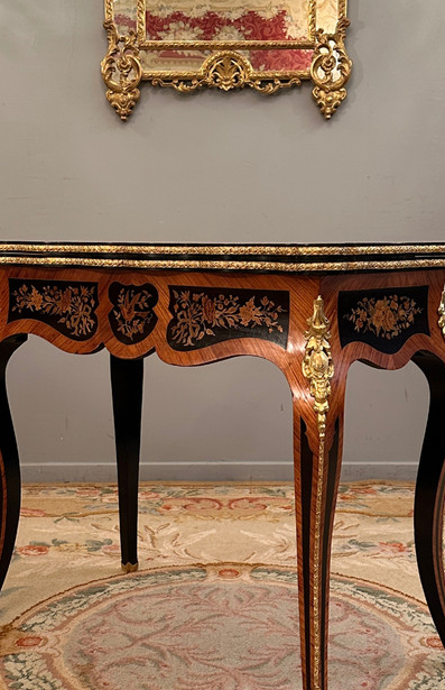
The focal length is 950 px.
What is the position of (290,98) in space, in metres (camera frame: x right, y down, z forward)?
(0.27, -0.96, 3.73)

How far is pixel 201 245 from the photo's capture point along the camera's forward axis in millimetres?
1896

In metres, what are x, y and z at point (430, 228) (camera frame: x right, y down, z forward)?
(0.83, -0.46, 3.82)

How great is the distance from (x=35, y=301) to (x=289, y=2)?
1992 millimetres

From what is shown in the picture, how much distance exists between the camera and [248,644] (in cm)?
225

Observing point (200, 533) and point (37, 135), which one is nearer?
point (200, 533)

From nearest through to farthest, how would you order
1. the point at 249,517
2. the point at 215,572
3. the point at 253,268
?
the point at 253,268 < the point at 215,572 < the point at 249,517

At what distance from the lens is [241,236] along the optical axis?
381cm

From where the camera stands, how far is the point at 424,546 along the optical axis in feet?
7.17

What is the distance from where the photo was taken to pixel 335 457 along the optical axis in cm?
180

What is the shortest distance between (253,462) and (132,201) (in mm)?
1158

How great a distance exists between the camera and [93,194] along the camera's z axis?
12.4 feet

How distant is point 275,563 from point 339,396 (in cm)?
123

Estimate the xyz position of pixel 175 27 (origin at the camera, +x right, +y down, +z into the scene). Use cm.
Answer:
(-18, -121, 365)

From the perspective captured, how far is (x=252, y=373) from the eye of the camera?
12.6ft

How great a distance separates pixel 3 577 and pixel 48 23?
88.6 inches

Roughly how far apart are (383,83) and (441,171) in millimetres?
411

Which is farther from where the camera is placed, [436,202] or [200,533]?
[436,202]

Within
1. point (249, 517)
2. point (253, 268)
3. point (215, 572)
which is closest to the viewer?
point (253, 268)

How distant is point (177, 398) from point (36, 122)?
123cm

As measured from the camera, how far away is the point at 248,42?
365cm

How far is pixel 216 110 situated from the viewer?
3.74 m
